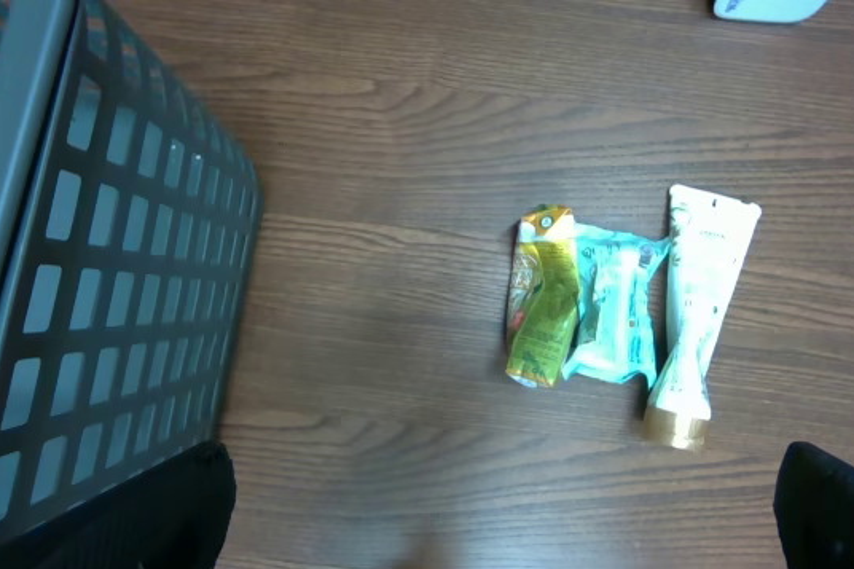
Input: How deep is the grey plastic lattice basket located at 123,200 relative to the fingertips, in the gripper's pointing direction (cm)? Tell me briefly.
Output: Close to 15.2 centimetres.
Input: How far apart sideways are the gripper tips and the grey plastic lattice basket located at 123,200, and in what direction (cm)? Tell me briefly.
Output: About 16.6 centimetres to the left.
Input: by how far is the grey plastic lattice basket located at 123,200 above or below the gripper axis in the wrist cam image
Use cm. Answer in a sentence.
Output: It's 0.7 centimetres up.
